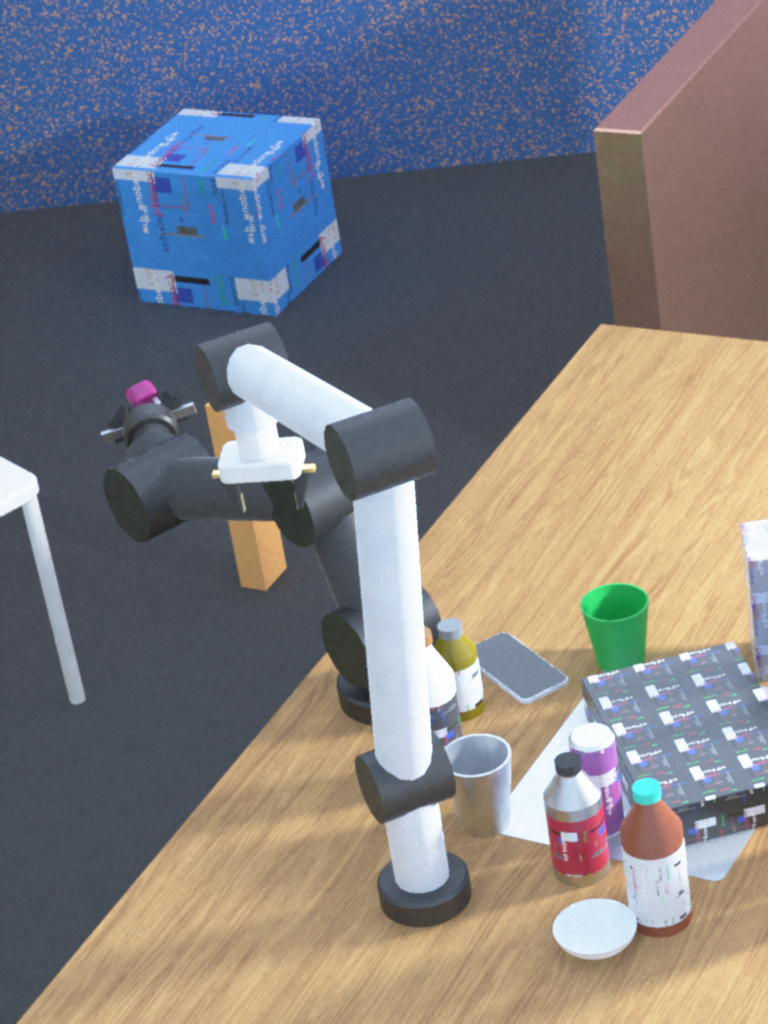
What depth does the camera see the bowl at (x=595, y=928) at (meters)? 3.06 meters
Tell me how far into the scene the surface at (x=267, y=460) sits, measured from the camera. I need it in meters. 3.17 meters
What's the range from the camera to the plug at (x=142, y=394) (meters)? 3.71 meters
Measure the straight-line distance from the bowl at (x=595, y=928) to the plug at (x=142, y=394). I need it in meters. 1.06 meters
Work out how far the surface at (x=526, y=842) is from the camera's viewpoint. I need it in meters. 3.21 meters
